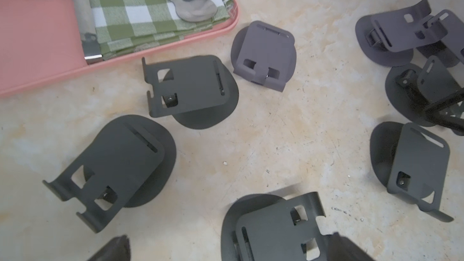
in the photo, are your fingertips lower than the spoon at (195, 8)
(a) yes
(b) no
a

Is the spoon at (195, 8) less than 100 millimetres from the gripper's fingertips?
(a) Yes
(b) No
b

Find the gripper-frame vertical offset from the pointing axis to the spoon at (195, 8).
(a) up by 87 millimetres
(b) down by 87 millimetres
a

